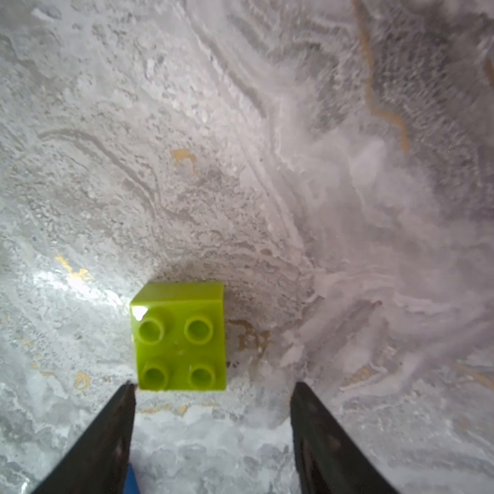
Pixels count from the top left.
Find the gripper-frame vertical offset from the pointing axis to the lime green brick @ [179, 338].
Up: 0.019 m
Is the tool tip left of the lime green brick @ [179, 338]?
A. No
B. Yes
A.
